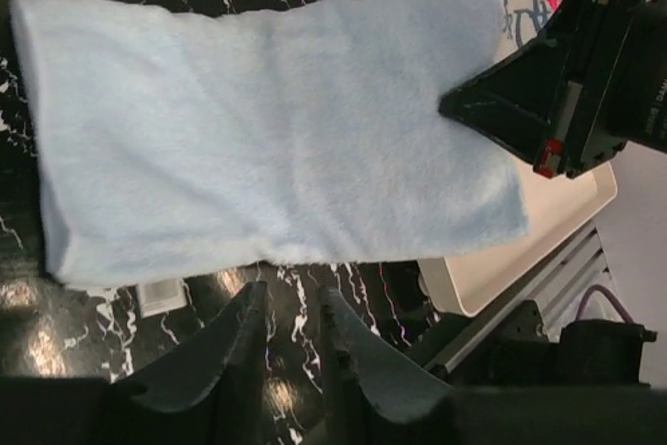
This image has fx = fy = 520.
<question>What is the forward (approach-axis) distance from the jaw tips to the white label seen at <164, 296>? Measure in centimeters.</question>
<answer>Approximately 10.7 cm</answer>
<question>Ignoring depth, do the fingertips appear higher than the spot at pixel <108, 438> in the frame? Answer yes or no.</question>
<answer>Yes</answer>
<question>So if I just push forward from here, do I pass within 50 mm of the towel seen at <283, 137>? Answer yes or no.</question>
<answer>No</answer>
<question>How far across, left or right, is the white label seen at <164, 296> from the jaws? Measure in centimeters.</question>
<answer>8.8 cm left</answer>
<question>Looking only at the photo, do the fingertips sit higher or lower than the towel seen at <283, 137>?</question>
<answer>Lower</answer>
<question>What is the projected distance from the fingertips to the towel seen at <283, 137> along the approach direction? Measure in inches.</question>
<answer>Approximately 7.8 in</answer>
